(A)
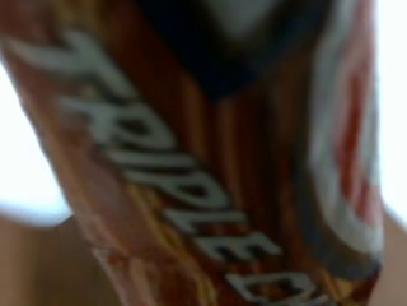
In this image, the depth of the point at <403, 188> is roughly 30 cm.
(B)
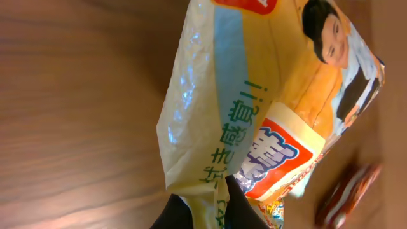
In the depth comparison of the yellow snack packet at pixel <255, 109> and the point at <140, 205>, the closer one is the yellow snack packet at pixel <255, 109>.
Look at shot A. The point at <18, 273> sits 17 cm from the camera.
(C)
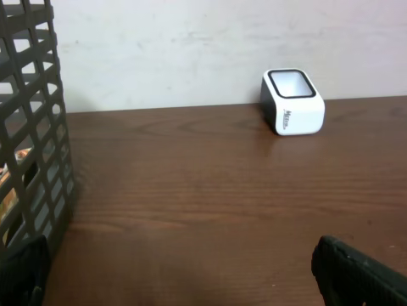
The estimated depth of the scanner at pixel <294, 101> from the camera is 48 cm.
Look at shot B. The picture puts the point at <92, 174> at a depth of 24 cm.
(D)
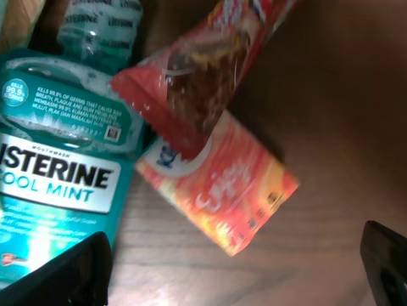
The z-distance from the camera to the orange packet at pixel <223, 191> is 14 cm.
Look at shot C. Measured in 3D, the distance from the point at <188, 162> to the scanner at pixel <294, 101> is 21 cm.
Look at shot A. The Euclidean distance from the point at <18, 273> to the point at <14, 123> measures 6 cm.
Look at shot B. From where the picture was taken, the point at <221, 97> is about 7 cm away.
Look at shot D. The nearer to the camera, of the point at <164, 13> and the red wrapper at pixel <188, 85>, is the red wrapper at pixel <188, 85>.
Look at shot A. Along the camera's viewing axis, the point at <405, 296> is 32 cm out.
